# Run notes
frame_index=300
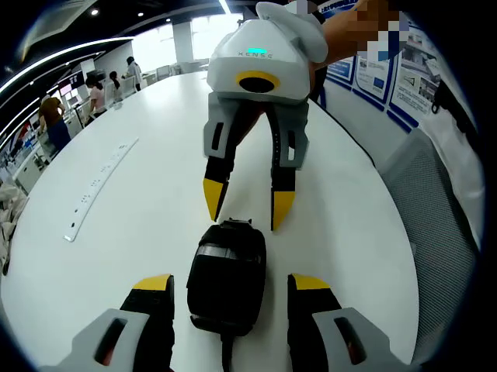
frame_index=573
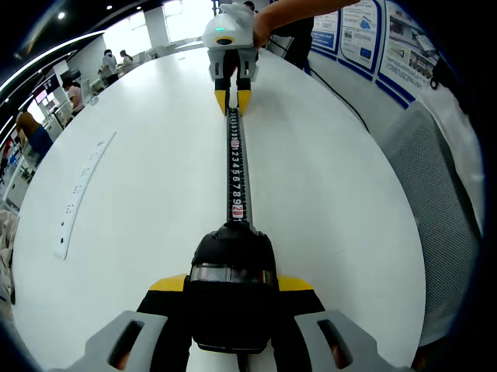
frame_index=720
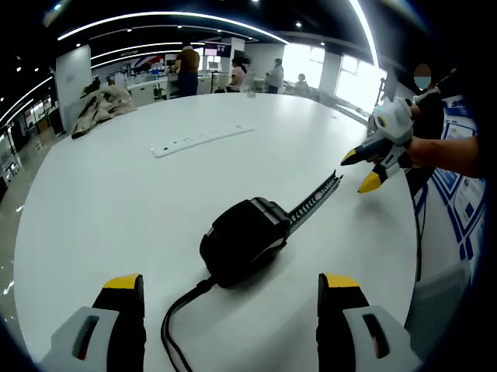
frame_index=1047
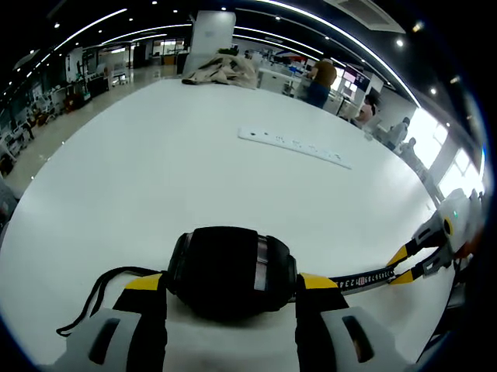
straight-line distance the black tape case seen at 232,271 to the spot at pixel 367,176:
18.6 inches
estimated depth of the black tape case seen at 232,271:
2.7 inches
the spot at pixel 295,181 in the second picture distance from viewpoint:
7.6 inches
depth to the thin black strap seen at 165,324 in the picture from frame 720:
4.5 inches
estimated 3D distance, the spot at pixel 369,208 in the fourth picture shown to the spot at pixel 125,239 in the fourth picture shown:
16.3 inches
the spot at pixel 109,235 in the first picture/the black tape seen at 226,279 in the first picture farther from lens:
the spot at pixel 109,235 in the first picture
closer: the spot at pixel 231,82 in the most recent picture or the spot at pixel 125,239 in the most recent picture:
the spot at pixel 125,239 in the most recent picture
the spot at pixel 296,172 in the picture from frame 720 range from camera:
12.7 inches
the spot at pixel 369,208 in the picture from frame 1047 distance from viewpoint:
10.3 inches
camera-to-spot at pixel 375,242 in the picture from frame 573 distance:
5.7 inches
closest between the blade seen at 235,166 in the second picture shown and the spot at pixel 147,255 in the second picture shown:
the spot at pixel 147,255 in the second picture shown
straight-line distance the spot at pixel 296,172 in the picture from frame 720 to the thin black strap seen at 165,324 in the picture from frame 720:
13.2 inches
